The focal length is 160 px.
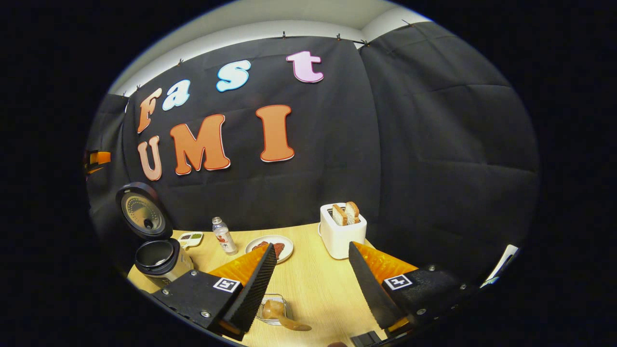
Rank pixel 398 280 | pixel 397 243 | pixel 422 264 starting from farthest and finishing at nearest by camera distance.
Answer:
pixel 397 243, pixel 422 264, pixel 398 280

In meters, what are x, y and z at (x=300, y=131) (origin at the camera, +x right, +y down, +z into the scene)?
(-0.047, -0.247, 0.705)

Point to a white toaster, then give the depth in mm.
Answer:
[341, 233], 418 mm

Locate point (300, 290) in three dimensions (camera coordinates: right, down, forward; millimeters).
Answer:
(-28, 368, 325)

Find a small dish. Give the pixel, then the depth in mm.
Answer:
[190,238], 588 mm

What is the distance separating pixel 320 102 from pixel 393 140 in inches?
16.99

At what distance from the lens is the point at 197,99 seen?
1.834 ft

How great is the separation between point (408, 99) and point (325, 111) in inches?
17.00

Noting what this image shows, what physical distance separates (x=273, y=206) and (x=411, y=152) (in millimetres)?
749

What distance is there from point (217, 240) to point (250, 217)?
23.8cm

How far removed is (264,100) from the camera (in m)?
0.64

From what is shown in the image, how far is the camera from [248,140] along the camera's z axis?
2.204 feet

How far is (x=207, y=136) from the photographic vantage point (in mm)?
621

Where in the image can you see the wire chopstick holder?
[264,317]

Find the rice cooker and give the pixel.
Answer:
[161,260]

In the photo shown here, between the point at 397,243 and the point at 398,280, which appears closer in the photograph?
the point at 398,280

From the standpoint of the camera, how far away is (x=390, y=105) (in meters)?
0.66

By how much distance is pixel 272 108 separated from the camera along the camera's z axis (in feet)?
2.15

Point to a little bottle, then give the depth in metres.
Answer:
(223,236), 0.487 metres

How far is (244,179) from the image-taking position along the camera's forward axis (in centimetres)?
70.9

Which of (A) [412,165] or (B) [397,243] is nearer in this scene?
(A) [412,165]

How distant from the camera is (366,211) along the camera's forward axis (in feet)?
2.81

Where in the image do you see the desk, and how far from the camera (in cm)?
(318,284), 34.8 cm
